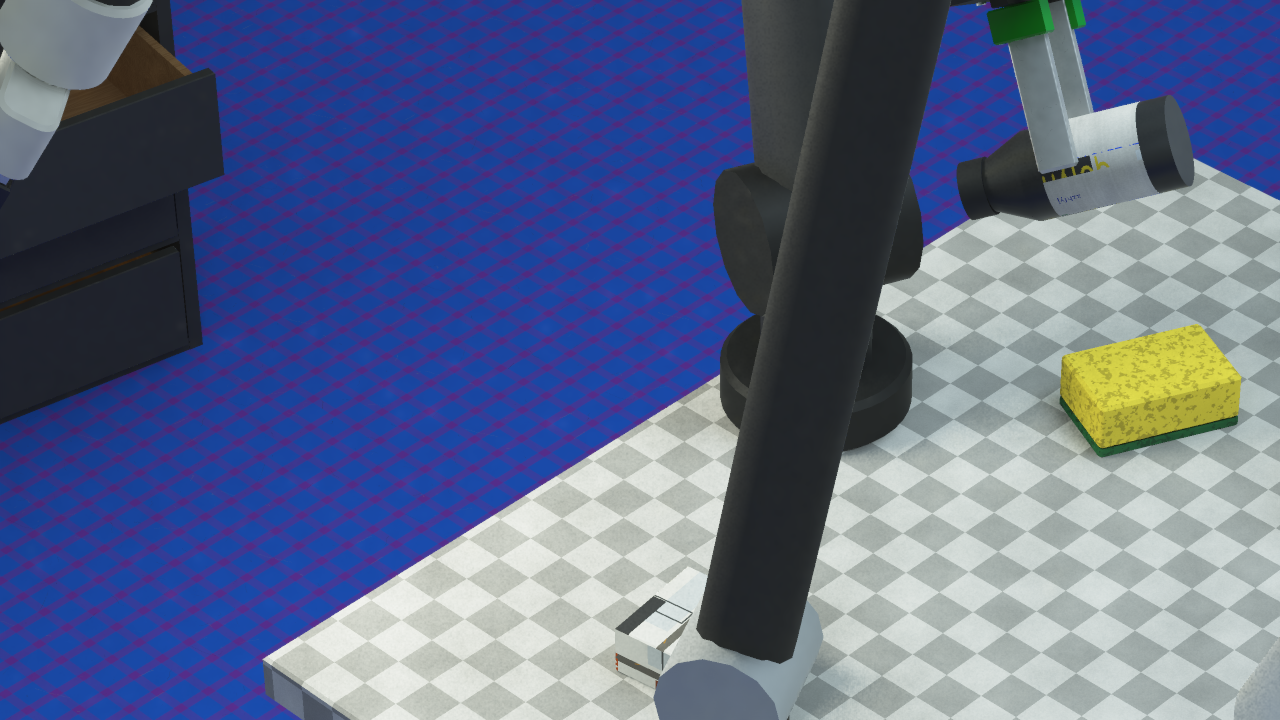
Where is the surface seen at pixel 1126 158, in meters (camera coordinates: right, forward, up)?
(0.240, 2.121, 0.099)

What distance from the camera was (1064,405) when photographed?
2.577 m

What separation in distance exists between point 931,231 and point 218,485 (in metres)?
0.771

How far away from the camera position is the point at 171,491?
12.786 ft

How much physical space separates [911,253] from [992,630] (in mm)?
232

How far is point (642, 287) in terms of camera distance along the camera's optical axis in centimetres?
414.0

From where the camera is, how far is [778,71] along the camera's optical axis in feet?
8.007

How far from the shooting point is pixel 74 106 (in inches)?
154.43

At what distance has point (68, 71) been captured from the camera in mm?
2136

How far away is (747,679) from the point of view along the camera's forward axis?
7.180 ft

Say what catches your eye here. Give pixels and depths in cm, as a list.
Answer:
- sponge [1149, 390]: 253.4 cm

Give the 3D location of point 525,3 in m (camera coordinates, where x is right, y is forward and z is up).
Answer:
(-0.121, 4.559, 0.378)

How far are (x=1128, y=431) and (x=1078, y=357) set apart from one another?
2.24 inches

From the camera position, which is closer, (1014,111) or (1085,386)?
(1085,386)

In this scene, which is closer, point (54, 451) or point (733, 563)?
point (733, 563)

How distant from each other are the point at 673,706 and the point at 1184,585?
0.375 meters

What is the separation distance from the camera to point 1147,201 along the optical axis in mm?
2756

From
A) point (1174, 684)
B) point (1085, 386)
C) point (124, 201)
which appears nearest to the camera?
point (1174, 684)
